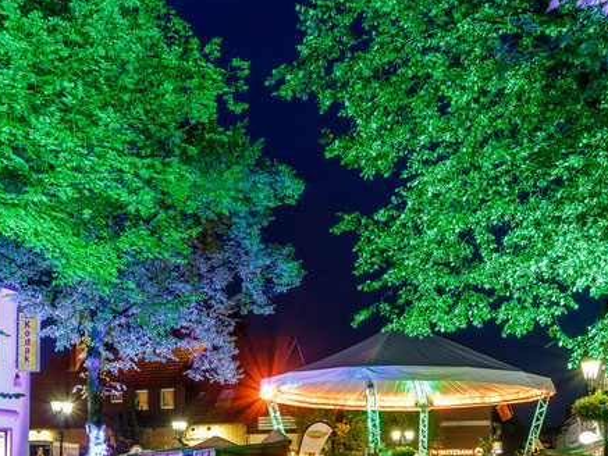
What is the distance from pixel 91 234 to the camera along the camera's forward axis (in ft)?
63.6

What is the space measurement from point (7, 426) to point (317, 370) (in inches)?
514

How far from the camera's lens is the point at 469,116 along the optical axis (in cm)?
1175

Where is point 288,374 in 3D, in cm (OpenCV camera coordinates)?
(-31, 301, 1706)

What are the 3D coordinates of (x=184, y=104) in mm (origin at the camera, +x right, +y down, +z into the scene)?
(-2605, -2684, 18222)

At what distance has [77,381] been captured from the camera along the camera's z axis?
168 feet

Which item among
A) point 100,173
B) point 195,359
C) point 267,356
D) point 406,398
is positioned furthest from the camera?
point 267,356

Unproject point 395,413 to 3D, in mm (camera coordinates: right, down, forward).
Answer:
(5669, 11462, 51180)

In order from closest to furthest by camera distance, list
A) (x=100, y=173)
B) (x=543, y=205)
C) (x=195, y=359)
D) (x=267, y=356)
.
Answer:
1. (x=543, y=205)
2. (x=100, y=173)
3. (x=195, y=359)
4. (x=267, y=356)

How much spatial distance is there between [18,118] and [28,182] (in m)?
2.06

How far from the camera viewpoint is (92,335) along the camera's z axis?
25.7m

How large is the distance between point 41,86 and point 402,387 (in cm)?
1242

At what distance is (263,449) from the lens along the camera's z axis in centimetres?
2166

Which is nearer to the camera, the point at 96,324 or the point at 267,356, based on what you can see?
the point at 96,324

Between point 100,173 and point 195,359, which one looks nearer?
point 100,173

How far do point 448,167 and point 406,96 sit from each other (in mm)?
1339

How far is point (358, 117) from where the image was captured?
41.8 feet

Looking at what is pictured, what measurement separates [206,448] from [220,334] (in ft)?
24.3

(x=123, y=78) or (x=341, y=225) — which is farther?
(x=123, y=78)

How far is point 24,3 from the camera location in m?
15.4

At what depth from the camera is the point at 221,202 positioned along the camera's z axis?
23.4m

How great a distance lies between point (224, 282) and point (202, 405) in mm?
19854

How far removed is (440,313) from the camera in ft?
41.5
